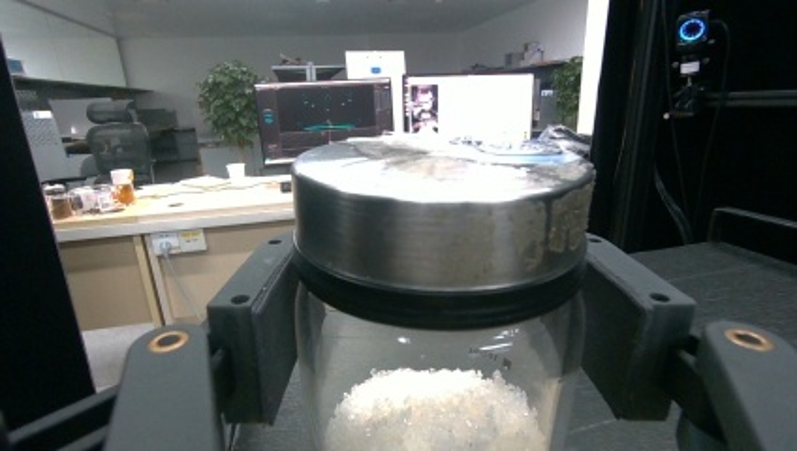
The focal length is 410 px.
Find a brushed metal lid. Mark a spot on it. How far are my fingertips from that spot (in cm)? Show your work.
Where the fingertips would meet: pixel (432, 253), depth ~ 11.4 cm
Brushed metal lid: pixel (435, 215), depth ~ 6.1 cm
Ahead = object depth - fingertip depth = 6.1 - 11.4 = -5.3 cm
Right of the fingertips ~ -0.4 cm
Down from the fingertips ~ -0.9 cm
Distance = sqrt(ahead**2 + right**2 + down**2) = sqrt((-5.3)**2 + (-0.4)**2 + (-0.9)**2) = 5.4 cm
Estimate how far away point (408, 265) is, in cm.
6.4
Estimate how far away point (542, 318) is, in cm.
7.1
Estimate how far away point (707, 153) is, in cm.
109.3
